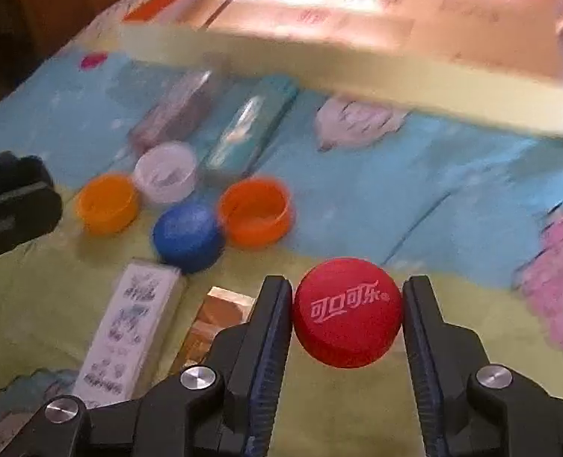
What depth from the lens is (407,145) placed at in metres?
0.214

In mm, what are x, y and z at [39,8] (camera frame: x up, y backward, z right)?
(175, -321, -214)

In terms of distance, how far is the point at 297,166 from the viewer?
0.216 m

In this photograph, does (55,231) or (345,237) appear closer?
(345,237)

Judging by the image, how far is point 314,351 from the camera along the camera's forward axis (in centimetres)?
11.4

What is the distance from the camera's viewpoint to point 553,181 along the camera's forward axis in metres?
0.185

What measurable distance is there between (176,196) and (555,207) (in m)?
0.172

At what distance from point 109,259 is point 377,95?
15.9 cm

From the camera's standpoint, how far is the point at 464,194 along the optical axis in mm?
191

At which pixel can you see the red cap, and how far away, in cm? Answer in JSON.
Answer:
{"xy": [348, 322], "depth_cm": 11.1}

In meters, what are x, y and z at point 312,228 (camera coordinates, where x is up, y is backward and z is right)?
(0.000, -0.192, 0.013)

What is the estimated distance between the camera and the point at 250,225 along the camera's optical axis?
191 millimetres

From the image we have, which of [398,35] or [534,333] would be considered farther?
[398,35]

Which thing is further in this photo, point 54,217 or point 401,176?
point 401,176

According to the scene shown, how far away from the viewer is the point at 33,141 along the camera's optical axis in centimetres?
26.0

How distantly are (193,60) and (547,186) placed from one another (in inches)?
8.70

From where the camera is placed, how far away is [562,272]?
0.158m

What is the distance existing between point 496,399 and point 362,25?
0.907 feet
